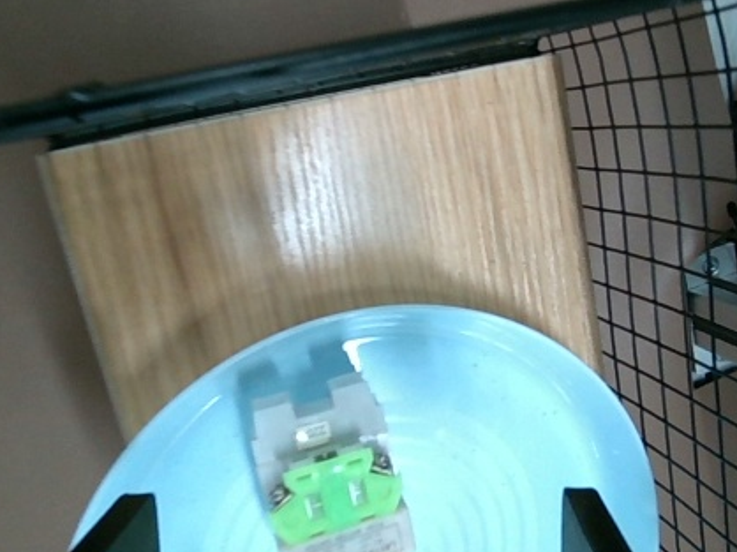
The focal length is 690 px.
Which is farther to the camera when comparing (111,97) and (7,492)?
(7,492)

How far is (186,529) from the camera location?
208 mm

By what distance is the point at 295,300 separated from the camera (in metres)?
0.208

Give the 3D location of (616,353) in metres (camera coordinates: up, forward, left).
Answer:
(-0.049, 0.430, -0.158)

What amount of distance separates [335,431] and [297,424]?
0.036ft

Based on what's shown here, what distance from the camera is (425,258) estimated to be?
8.40 inches

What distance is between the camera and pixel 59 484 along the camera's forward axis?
368 mm

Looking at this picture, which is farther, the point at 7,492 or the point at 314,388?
the point at 7,492

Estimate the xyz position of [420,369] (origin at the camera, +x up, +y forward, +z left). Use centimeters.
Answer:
(-2.9, 21.2, -1.6)

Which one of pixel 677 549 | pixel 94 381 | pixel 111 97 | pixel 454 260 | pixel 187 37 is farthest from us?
pixel 677 549

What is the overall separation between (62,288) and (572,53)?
0.298m

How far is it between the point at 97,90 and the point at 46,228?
26.4 centimetres

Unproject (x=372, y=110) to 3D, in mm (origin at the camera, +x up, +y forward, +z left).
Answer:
(49, 201, -1)

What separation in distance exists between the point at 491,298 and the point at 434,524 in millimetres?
81

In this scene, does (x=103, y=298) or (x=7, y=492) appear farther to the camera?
(x=7, y=492)

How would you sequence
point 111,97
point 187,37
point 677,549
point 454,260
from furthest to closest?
point 677,549 → point 187,37 → point 454,260 → point 111,97

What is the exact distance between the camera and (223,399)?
19.7 cm

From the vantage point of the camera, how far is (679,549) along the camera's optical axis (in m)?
0.456

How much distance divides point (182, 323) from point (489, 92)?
4.52 inches

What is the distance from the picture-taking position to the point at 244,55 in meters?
0.339

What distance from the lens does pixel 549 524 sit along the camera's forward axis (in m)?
0.237

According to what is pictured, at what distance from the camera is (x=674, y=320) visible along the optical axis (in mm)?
430

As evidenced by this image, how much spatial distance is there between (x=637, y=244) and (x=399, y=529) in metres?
0.286
